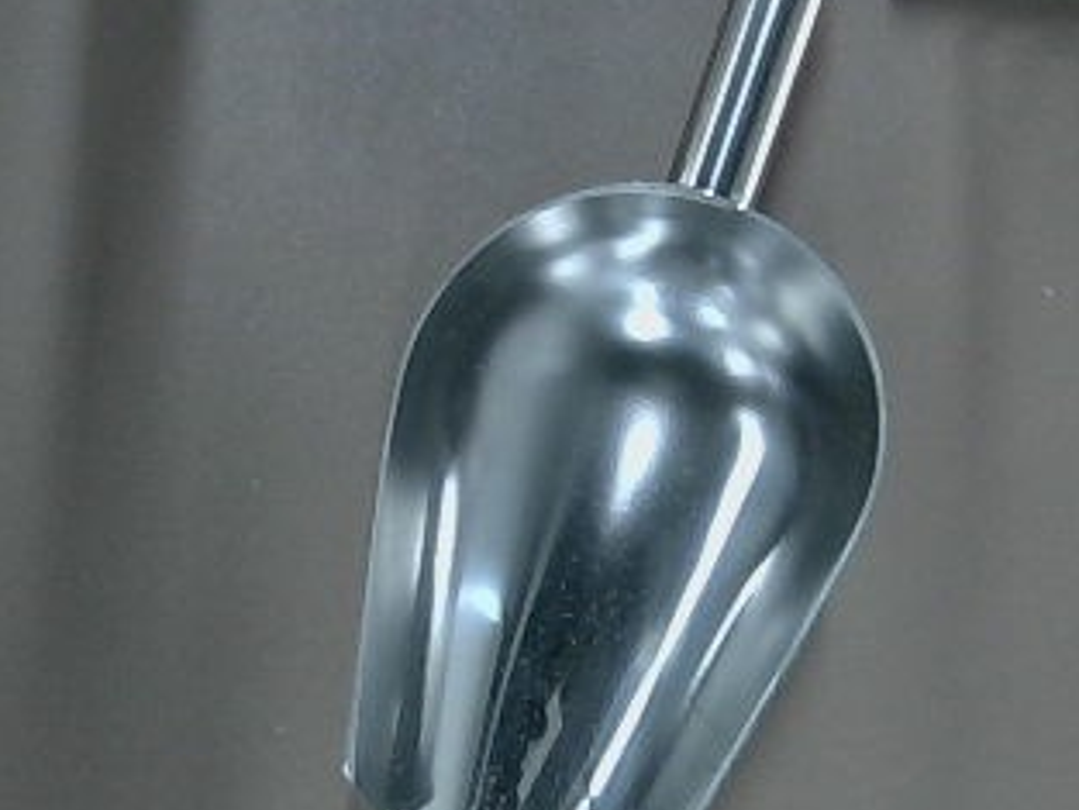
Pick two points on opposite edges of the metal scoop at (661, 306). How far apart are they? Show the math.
True size ≈ 8.3 cm
Edge pixels: (504, 228), (883, 417)
Size in pixels = sqrt((883 - 504)^2 + (417 - 228)^2) = 424 px
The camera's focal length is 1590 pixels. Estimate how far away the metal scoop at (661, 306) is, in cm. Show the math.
Depth = focal length * true size / size in pixels = 1590 * 8.3 / 424 = 31.1 cm
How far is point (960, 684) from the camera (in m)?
0.353
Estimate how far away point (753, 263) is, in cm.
31.3
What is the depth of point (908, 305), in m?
0.362
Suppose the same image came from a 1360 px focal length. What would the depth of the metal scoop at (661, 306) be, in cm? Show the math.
Depth = focal length * true size / size in pixels = 1360 * 8.3 / 424 = 26.6 cm
